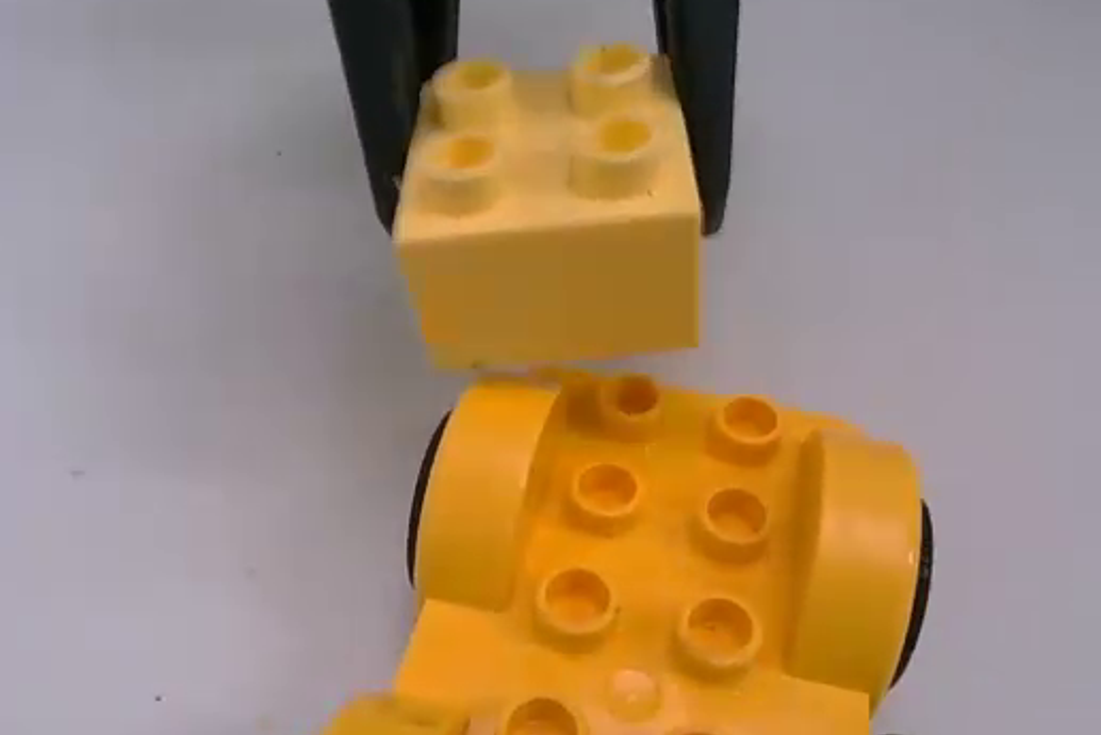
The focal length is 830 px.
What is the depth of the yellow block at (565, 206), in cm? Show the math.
True size ≈ 3.2 cm
Opposite edges: (395, 224), (698, 192)
Size in pixels = sqrt((698 - 395)^2 + (224 - 192)^2) = 305 px
Distance = focal length * true size / size in pixels = 830 * 3.2 / 305 = 8.7 cm
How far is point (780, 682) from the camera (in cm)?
9.1
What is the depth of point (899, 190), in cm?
18.7
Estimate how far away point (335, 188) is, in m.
0.18
